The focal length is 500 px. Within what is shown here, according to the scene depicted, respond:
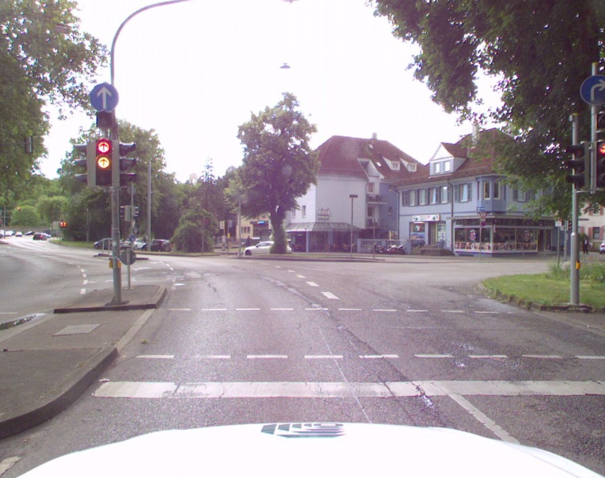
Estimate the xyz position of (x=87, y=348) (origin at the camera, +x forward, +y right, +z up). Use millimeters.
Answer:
(6141, -2636, -1313)

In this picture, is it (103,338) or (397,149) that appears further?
(397,149)

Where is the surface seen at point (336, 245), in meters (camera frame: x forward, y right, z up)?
(55.31, 3.61, -0.71)

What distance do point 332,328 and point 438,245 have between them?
43.1 metres

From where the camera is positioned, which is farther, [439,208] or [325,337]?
[439,208]

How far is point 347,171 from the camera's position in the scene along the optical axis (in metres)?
58.4

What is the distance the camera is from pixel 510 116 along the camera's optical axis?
16738 millimetres

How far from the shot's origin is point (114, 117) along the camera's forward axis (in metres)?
10.6

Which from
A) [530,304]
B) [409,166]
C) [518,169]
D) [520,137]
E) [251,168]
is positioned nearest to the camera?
[530,304]

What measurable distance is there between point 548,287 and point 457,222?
108 feet

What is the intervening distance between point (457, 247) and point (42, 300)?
40.3m

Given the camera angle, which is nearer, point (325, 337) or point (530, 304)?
point (325, 337)

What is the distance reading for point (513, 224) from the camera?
1743 inches

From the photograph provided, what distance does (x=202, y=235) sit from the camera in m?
43.9

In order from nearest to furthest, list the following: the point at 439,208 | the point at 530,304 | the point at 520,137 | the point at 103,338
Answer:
1. the point at 103,338
2. the point at 530,304
3. the point at 520,137
4. the point at 439,208

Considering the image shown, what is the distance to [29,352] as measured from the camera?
237 inches

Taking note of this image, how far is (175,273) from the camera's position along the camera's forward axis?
20.6m

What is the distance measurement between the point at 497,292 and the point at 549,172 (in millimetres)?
4310

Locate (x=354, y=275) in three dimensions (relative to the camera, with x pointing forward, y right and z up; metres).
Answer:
(19.79, 1.99, -1.40)

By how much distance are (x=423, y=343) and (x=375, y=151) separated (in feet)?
193

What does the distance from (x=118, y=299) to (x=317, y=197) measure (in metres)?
46.7

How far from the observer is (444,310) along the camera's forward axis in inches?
413

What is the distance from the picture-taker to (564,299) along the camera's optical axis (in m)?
11.4
